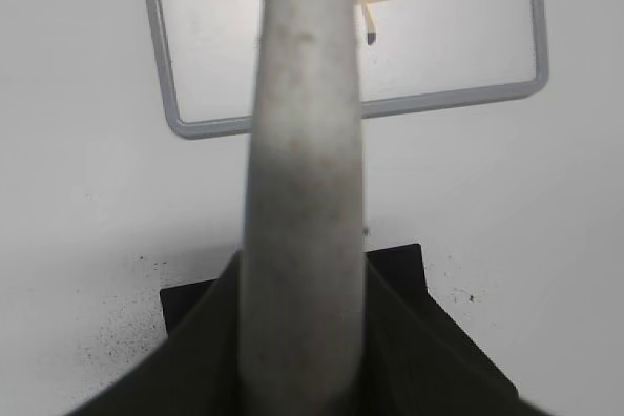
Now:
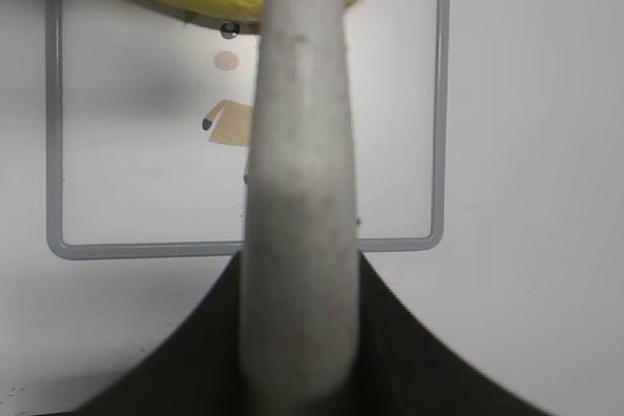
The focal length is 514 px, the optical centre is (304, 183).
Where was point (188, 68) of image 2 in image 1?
out of view
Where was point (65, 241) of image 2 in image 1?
[182, 119]
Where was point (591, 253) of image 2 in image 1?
out of view
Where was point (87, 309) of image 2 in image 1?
[210, 185]
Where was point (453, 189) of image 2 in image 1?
[555, 27]
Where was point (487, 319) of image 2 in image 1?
[601, 160]
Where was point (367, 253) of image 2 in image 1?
[470, 105]
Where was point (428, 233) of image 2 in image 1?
[533, 77]
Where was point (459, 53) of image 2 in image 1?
out of view
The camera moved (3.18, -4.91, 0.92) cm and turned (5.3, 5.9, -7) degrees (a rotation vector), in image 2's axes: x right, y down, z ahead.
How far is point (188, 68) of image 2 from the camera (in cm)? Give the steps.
Same point in image 1: out of view, so can't triangulate
Estimated depth ≈ 28.5 cm
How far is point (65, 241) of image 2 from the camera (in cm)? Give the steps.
Same point in image 1: (182, 119)
Lens distortion: small
With the camera's turn undone = (182, 119) rotated by (-5.3, -5.9, 7) degrees = (132, 148)
Parallax in y = 148 − 241 = -93 px
Pixels from centre = 148 − 183 = -35 px
Depth = (focal length × move down − pixels from centre × move ahead) ÷ parallax = (514 × (-4.91) − (-35) × 0.92) ÷ (-93) = (-2523.74 − (-32.2)) ÷ (-93) = -2491.54 ÷ (-93) = 26.8 cm
